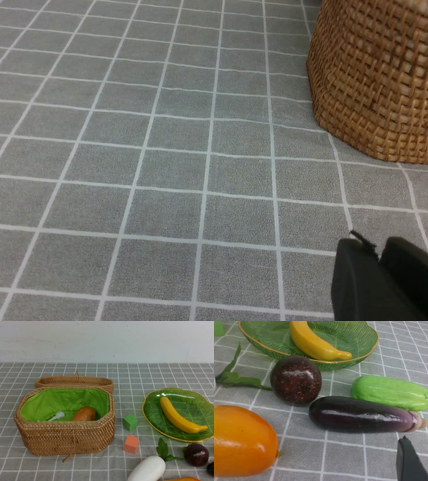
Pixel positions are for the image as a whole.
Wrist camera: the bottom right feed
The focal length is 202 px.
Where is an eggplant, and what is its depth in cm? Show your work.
Position in the image: (361, 414)
Edge pixels: (366, 432), (369, 401)
Size in pixels = √((369 − 366)² + (432 − 401)²) = 31 px
Actual size ≈ 4.0 cm
Depth = focal length × actual size ÷ size in pixels = 202 × 4.0 ÷ 31 = 26.1 cm
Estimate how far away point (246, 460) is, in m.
0.162
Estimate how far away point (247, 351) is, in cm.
33.4
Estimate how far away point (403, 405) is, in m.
0.281
